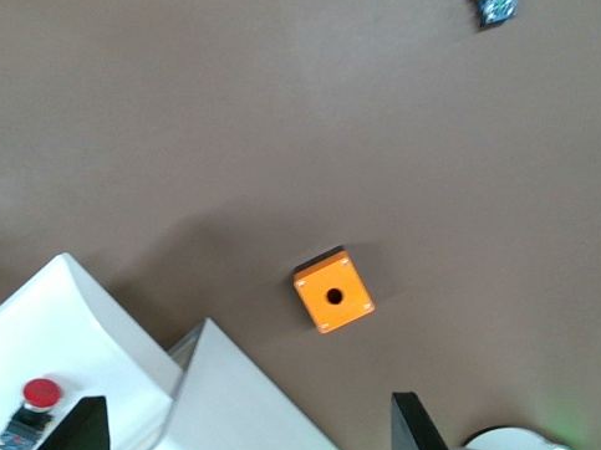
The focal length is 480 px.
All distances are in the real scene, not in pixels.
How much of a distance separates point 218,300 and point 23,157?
31.9 cm

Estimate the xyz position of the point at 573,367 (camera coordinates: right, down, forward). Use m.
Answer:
(0.381, 0.200, 0.684)

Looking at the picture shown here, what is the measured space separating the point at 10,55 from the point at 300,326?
51.3cm

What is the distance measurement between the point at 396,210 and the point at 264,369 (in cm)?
28.9

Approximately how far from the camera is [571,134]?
0.615 meters

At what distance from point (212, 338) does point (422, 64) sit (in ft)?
1.417

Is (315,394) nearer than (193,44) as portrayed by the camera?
No

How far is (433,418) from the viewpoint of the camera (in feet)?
2.292

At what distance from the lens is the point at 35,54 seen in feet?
1.924

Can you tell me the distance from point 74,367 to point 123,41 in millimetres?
391

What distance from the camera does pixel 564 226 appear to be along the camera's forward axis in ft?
2.101

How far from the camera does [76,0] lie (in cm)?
57.4

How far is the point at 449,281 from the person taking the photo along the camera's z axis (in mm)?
655

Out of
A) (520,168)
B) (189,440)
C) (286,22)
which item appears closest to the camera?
(189,440)

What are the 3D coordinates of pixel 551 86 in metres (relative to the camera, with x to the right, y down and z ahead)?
(0.309, -0.171, 0.602)

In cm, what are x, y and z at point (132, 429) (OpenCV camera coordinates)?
(-18.0, 21.9, 50.5)

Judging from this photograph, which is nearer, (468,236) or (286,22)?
(286,22)

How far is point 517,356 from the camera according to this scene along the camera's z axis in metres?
0.679

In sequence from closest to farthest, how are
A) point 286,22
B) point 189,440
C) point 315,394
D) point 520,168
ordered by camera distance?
point 189,440 < point 286,22 < point 520,168 < point 315,394

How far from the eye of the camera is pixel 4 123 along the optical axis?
1.980ft

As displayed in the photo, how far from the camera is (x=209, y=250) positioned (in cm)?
64.2

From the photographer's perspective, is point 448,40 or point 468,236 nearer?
point 448,40

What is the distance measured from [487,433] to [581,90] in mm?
483
